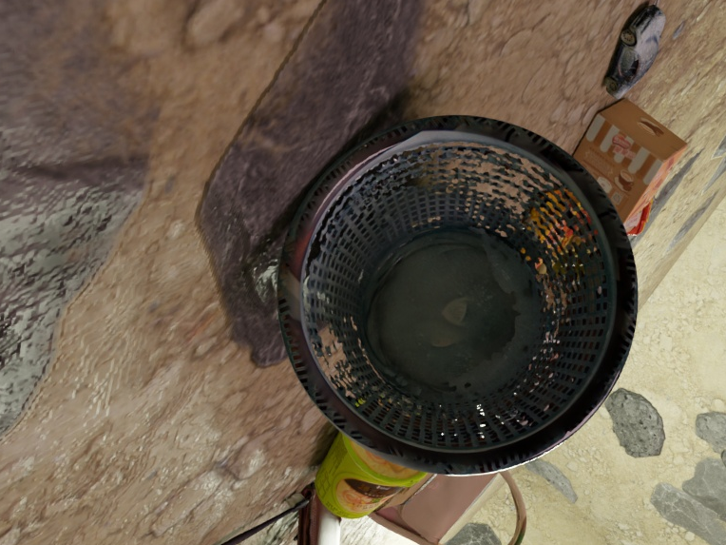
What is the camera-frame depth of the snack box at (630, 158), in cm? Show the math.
Edge pixels: (680, 137), (625, 231)
Real size across the view ≈ 12.4 cm
Apparent size = √((680 - 625)² + (231 - 137)²) = 109 px
Focal length ≈ 870 px
Depth = focal length × real size / apparent size = 870 × 12.4 / 109 = 99.0 cm
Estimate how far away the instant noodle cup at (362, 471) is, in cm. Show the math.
Edge pixels: (338, 432), (428, 475)
Real size across the view ≈ 11.3 cm
Apparent size = √((428 - 338)² + (475 - 432)²) = 100 px
Depth = focal length × real size / apparent size = 870 × 11.3 / 100 = 98.3 cm
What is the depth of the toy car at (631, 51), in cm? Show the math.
Edge pixels: (653, 3), (619, 98)
Real size across the view ≈ 9.9 cm
Apparent size = √((653 - 619)² + (98 - 3)²) = 101 px
Depth = focal length × real size / apparent size = 870 × 9.9 / 101 = 85.3 cm
